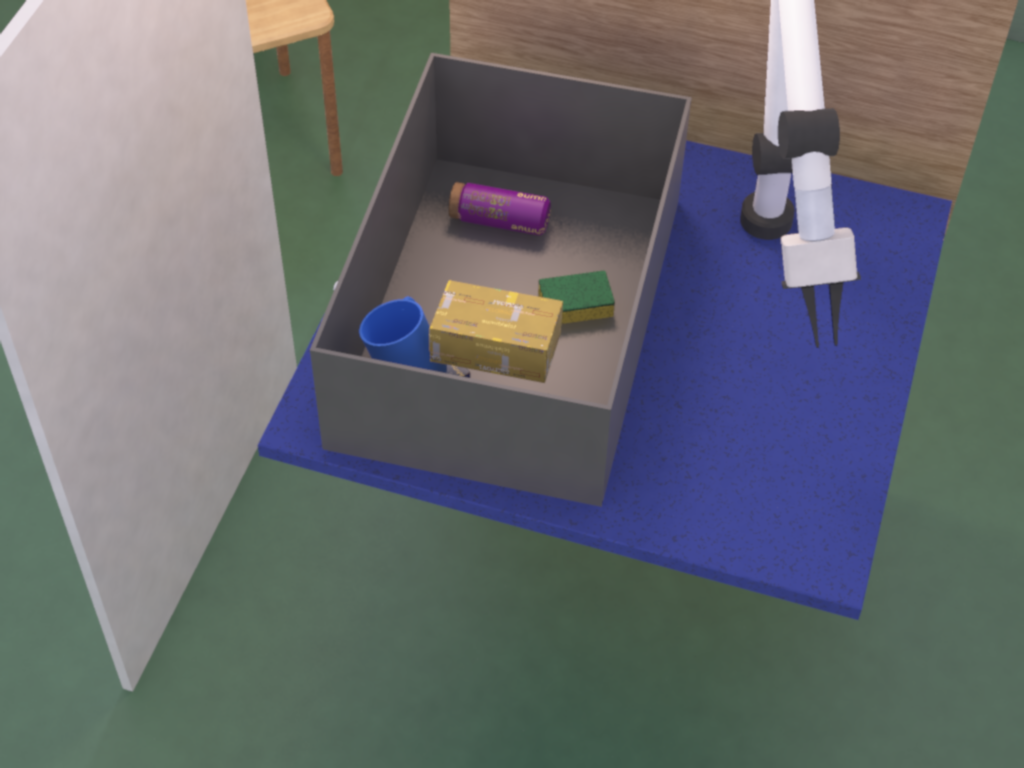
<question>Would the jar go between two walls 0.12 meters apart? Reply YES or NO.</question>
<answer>YES</answer>
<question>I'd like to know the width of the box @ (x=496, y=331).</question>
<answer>0.1 meters</answer>
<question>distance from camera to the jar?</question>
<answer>2.6 meters</answer>
